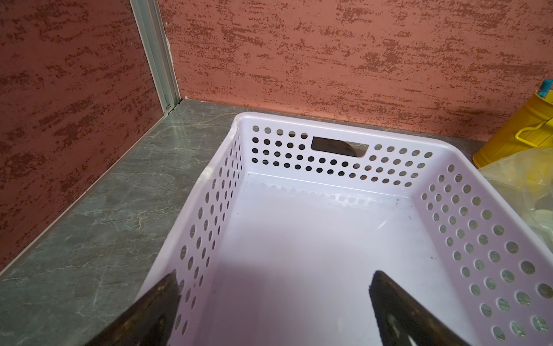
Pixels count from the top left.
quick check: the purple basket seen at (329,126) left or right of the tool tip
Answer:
My answer: right.
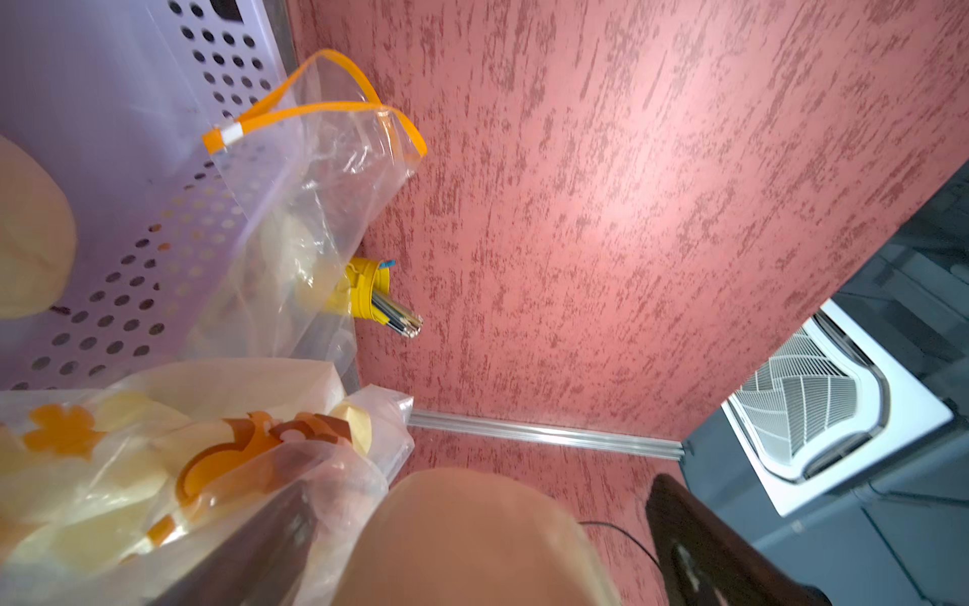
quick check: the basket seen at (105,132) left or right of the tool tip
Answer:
My answer: left.
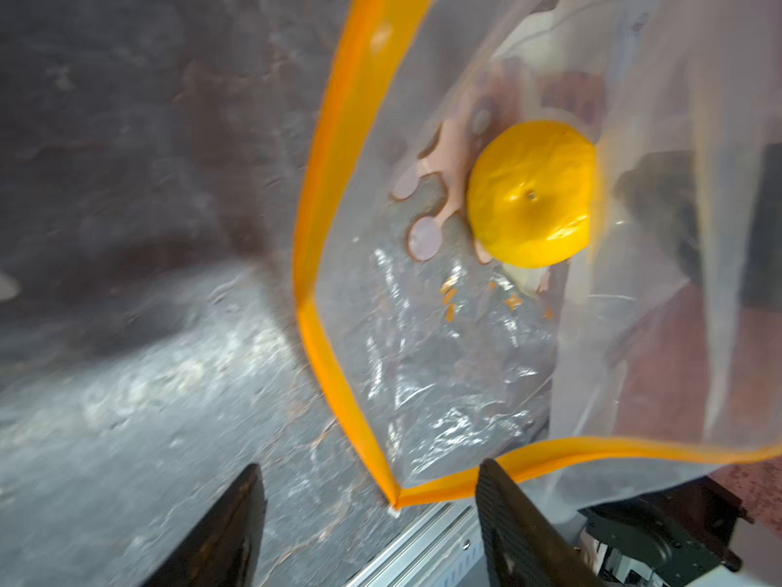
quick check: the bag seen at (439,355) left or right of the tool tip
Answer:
My answer: right.
